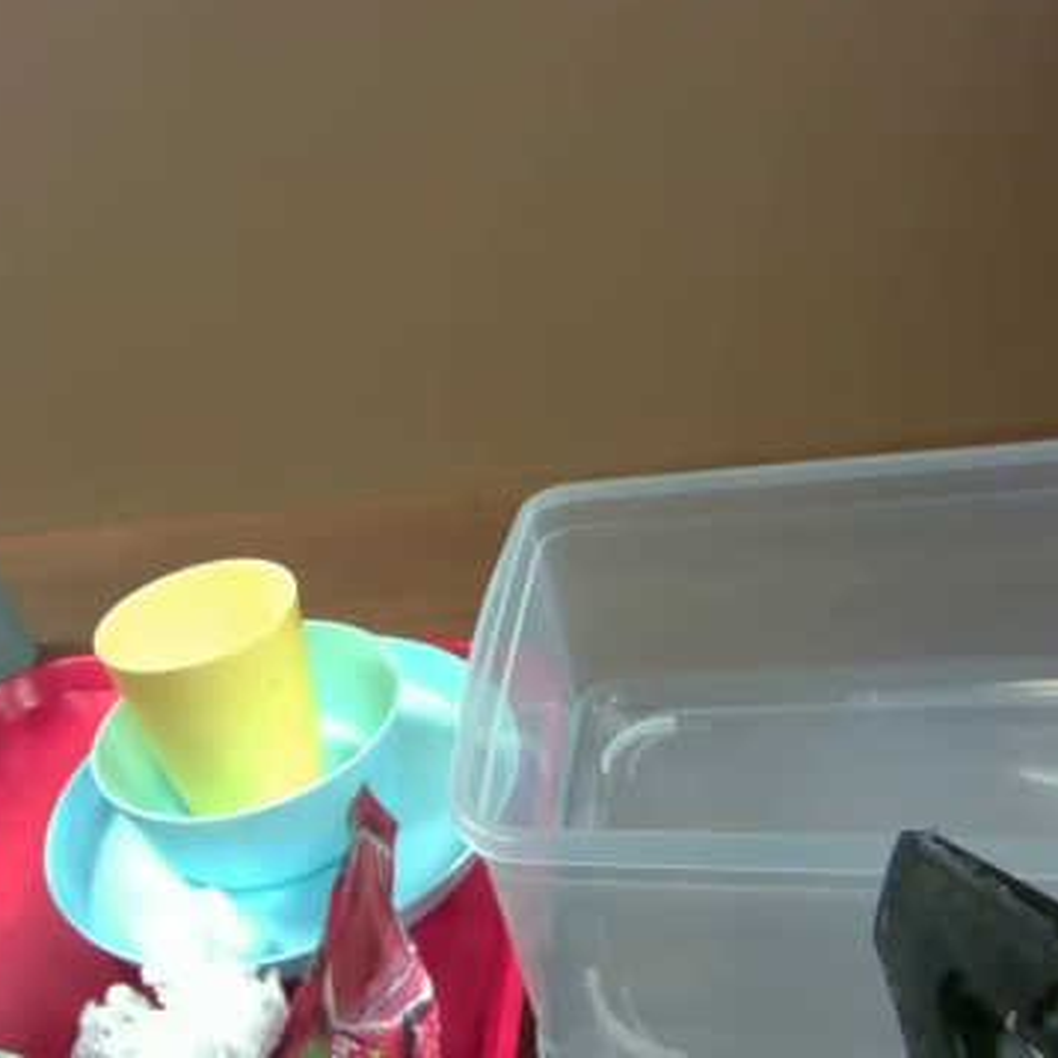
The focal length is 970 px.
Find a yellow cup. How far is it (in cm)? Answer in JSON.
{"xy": [232, 721], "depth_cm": 33.1}
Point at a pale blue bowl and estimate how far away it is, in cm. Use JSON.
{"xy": [253, 849], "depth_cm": 31.6}
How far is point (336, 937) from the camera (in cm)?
26.9
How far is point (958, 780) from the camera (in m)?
0.328
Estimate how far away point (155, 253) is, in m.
0.601
